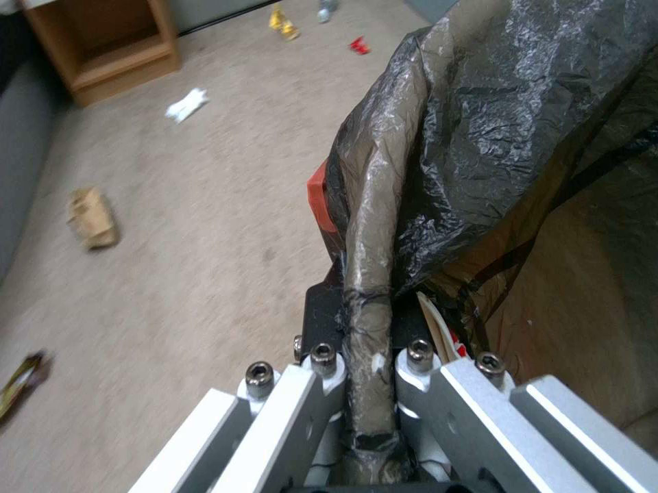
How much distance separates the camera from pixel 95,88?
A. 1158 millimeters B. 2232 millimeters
A

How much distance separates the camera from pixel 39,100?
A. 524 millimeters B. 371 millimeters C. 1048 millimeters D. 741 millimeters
C

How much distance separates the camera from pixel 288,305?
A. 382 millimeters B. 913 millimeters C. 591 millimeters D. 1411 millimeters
C

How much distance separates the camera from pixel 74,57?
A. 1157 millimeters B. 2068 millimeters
A

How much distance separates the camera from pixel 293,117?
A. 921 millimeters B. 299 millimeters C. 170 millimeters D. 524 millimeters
A

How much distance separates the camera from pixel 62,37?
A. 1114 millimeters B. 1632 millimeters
A

